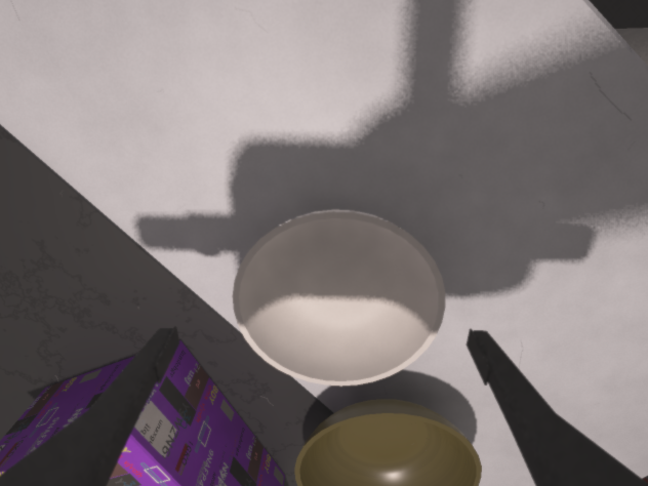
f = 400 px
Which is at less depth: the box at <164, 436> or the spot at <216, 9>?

spot at <216, 9>

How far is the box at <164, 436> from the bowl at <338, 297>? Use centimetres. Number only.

10.6

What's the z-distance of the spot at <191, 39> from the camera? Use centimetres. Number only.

15.7

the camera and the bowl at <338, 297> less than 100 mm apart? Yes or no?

No.

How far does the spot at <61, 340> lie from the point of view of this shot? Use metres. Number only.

0.231

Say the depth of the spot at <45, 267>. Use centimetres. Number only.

20.8

